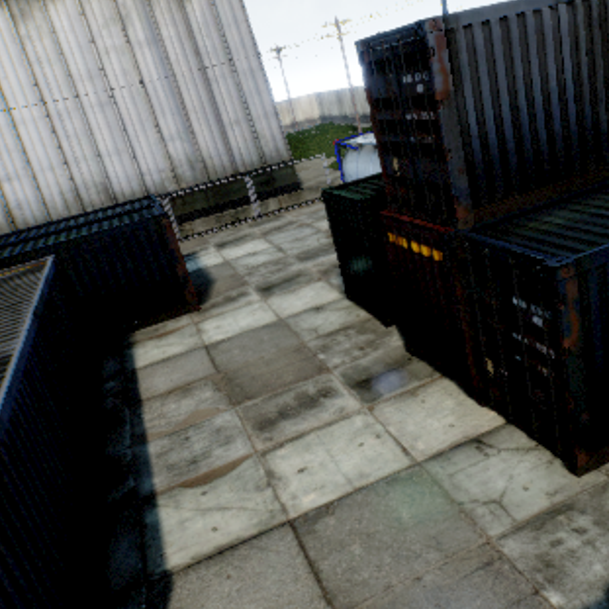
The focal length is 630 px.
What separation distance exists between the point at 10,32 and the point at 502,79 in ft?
87.2

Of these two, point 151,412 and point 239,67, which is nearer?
point 151,412

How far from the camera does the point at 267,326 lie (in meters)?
16.4

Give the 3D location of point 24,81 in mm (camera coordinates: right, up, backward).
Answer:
(-12010, 9730, -29121)

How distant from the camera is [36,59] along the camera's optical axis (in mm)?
29196

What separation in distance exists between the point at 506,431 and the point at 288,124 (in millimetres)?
73270

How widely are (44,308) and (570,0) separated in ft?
33.8

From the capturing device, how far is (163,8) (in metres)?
30.2

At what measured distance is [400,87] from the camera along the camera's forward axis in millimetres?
9848

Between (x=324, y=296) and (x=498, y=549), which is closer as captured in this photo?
(x=498, y=549)

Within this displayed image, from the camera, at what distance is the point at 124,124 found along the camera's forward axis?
3008cm

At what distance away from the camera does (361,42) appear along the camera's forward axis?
10588mm

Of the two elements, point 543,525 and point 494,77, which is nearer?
point 543,525

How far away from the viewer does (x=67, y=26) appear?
29.4 m

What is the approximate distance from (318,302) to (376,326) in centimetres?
291

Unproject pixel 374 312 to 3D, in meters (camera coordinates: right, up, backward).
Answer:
(1.74, -0.19, -14.77)

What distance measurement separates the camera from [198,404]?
516 inches

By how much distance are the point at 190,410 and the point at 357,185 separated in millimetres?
6834

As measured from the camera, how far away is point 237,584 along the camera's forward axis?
7.97 m

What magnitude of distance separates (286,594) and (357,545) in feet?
3.49

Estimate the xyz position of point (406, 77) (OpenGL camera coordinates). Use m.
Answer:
(1.60, 3.46, -9.51)

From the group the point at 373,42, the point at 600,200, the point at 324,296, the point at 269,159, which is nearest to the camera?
the point at 600,200

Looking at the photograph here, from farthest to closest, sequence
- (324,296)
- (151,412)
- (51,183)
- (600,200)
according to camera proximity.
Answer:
(51,183), (324,296), (151,412), (600,200)
